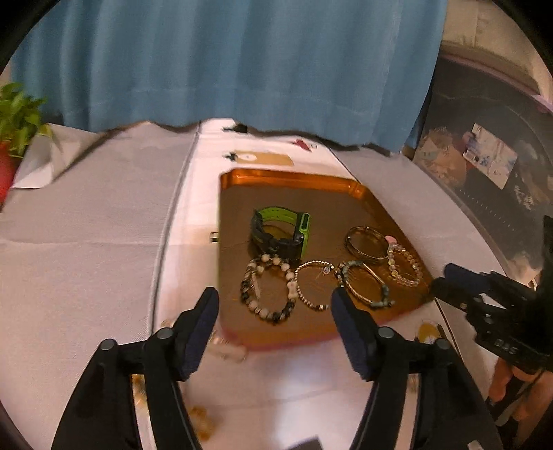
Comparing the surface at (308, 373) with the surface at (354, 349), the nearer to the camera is the surface at (354, 349).
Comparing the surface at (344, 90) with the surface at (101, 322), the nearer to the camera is the surface at (101, 322).
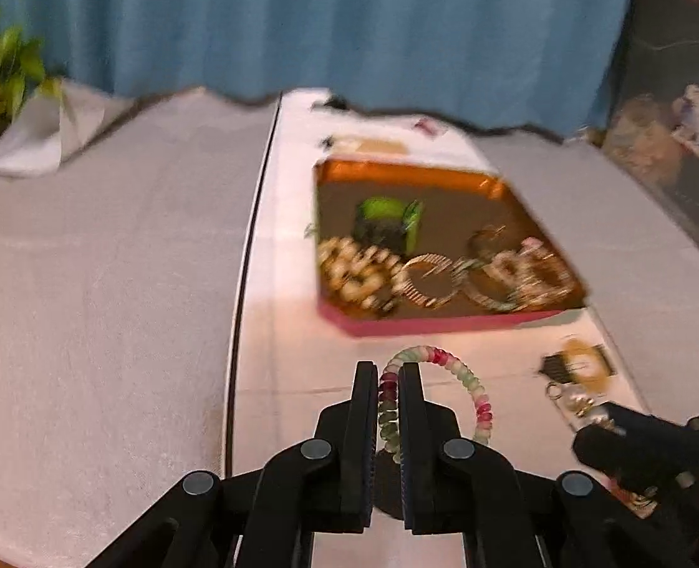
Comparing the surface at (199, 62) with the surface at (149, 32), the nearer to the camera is the surface at (149, 32).
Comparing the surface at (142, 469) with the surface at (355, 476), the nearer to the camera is the surface at (355, 476).
